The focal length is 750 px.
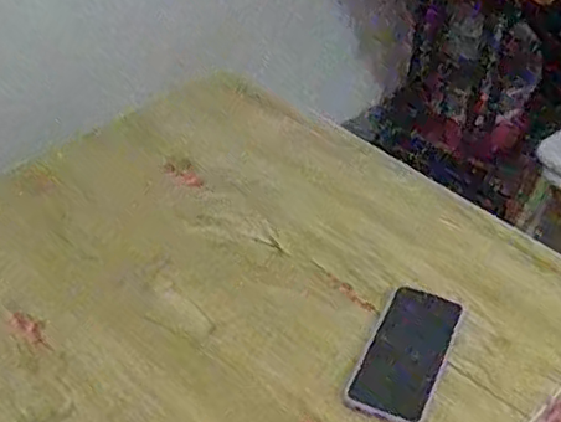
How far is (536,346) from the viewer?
74.8 centimetres

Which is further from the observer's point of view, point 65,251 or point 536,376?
point 65,251

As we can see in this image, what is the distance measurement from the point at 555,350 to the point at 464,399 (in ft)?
0.372

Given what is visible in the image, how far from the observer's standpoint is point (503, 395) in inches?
27.83

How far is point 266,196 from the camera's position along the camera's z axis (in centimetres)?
100.8

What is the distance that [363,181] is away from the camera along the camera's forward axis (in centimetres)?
109.0

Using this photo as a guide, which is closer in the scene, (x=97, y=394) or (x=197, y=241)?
(x=97, y=394)

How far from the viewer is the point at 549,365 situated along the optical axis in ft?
2.393

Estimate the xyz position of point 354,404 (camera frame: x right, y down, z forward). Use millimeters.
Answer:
(71, 184, 710)

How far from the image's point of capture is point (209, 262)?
87.7 cm

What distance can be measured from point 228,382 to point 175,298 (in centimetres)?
12.7

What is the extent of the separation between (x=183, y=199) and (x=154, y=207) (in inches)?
1.84

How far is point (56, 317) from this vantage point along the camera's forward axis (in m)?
0.803

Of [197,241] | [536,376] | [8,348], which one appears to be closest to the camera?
[536,376]

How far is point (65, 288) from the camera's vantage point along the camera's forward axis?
0.841 m

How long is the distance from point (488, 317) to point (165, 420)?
0.353 m

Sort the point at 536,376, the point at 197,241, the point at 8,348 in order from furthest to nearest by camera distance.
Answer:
the point at 197,241 > the point at 8,348 > the point at 536,376

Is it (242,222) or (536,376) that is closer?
(536,376)

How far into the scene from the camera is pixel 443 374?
0.732 m

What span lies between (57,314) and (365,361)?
1.105 ft

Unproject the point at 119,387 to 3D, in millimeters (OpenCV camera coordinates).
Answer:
(-159, 175, 740)

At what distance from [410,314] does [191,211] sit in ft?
1.015

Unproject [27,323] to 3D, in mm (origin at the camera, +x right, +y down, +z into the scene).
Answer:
(-273, 121, 812)
